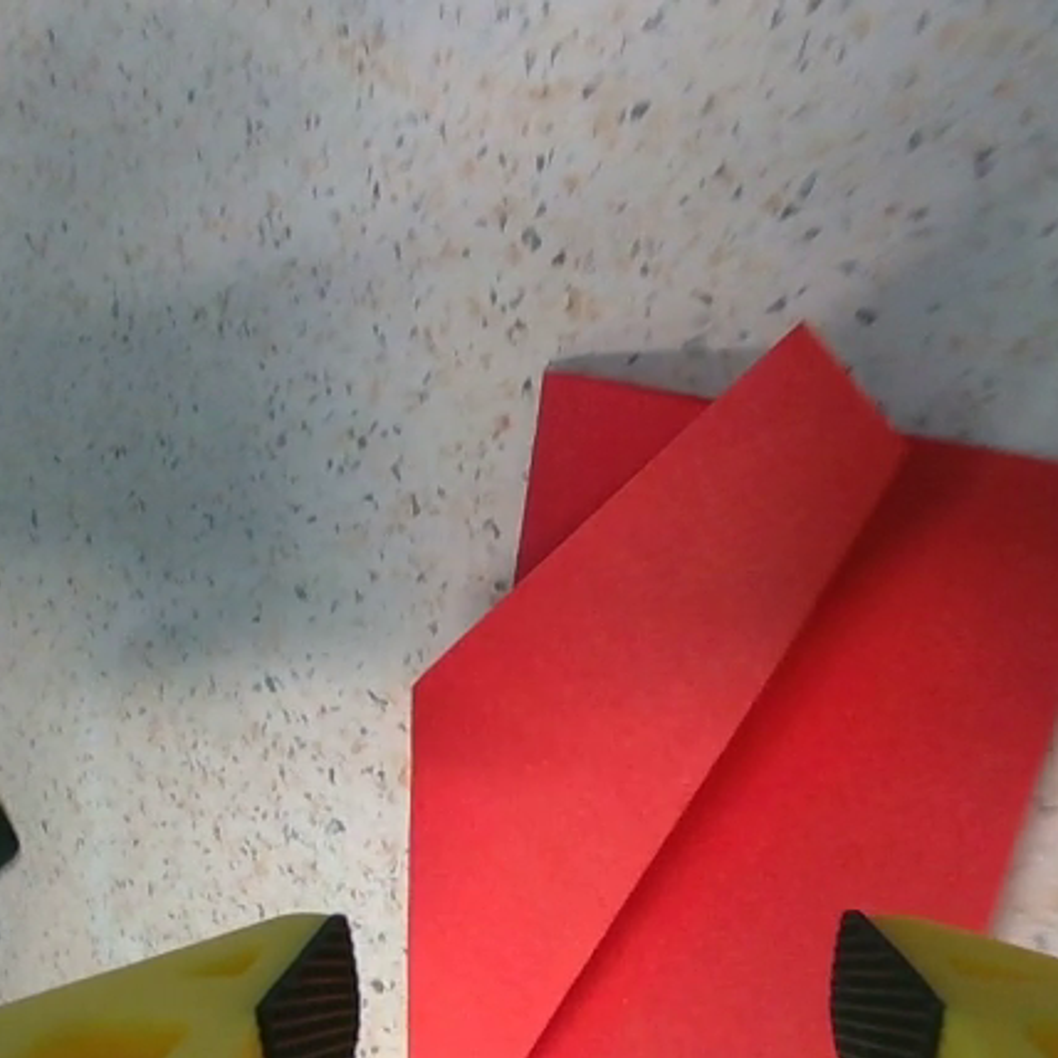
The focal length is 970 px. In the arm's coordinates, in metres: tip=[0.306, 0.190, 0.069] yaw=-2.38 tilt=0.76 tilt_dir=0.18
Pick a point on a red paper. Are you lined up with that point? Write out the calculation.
Red paper: pixel (762, 703)
Spot straight below the gripper: (852, 816)
Offset right in the image ≈ -0.015 m
Offset up in the image ≈ 0.015 m
Image right, in the arm's axes = (cos(yaw), sin(yaw)) = (cos(-2.38), sin(-2.38)) = (-0.724, -0.690)
Image up, in the arm's axes = (-sin(yaw), cos(yaw)) = (0.690, -0.724)
Move = offset right * image right + offset up * image up = -0.015 * (-0.724, -0.690) + 0.015 * (0.690, -0.724) = (0.021, -0.001) m
Goal = tip + move = (0.306, 0.190) + (0.021, -0.001) = (0.327, 0.189) m
Length of the move = sqrt(0.021^2 + (-0.001)^2) = 0.021 m
Lined up (within 0.02 m)? 0.021 >= 0.02, so no
